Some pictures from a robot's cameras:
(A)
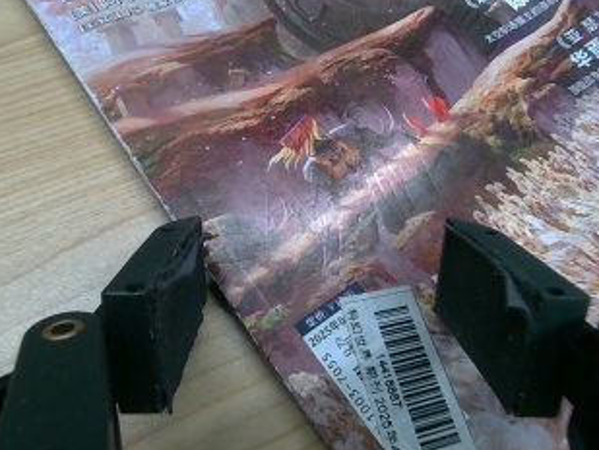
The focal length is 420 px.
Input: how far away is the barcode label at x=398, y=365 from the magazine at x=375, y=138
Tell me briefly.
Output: Close to 6.2 cm.
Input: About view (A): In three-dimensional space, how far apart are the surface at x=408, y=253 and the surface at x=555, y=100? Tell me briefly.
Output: It's about 8.4 cm.
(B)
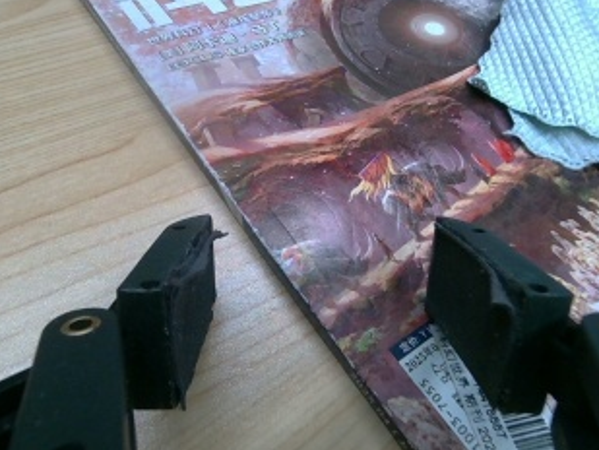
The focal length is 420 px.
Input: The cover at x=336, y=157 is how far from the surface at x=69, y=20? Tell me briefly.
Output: My estimate is 12.5 cm.
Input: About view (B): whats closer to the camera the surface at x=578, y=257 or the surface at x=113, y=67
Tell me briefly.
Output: The surface at x=578, y=257, it seems.
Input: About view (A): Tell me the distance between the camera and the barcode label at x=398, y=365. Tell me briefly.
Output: Roughly 8.9 cm.
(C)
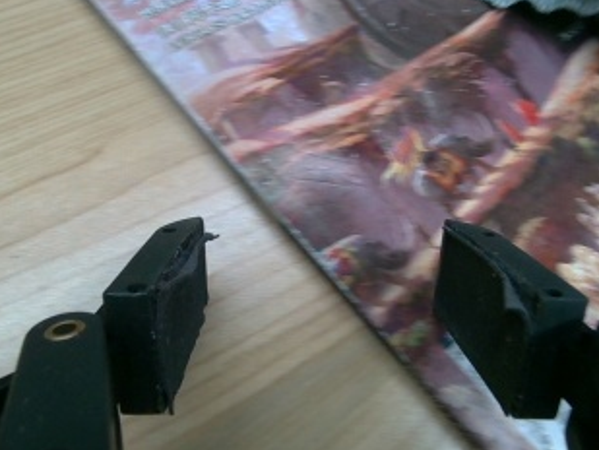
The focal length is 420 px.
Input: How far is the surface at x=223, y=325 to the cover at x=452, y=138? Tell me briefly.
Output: About 9.0 cm apart.
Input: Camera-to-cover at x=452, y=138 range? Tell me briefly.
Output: The cover at x=452, y=138 sits about 13.4 cm away.
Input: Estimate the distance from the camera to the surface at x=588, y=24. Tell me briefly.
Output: I'd say 16.1 cm.
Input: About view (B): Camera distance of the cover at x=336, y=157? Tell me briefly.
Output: Somewhere near 13.5 cm.
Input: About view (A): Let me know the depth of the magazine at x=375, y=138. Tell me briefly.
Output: Approximately 11.9 cm.
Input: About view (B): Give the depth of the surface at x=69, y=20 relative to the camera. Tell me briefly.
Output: The depth is 16.5 cm.
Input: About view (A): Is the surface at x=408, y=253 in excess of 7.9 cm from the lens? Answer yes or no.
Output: yes
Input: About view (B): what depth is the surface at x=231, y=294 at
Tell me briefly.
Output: Close to 10.8 cm.
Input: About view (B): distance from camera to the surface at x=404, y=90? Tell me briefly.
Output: The camera is 15.9 cm from the surface at x=404, y=90.
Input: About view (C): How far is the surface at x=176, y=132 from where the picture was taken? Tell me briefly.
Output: Close to 12.8 cm.
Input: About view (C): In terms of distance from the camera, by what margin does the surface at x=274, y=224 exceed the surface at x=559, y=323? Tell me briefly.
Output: Just about 5.2 cm.
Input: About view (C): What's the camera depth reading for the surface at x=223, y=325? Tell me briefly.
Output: Somewhere near 10.6 cm.
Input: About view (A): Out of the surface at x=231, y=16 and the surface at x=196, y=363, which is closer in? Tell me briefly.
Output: The surface at x=196, y=363.
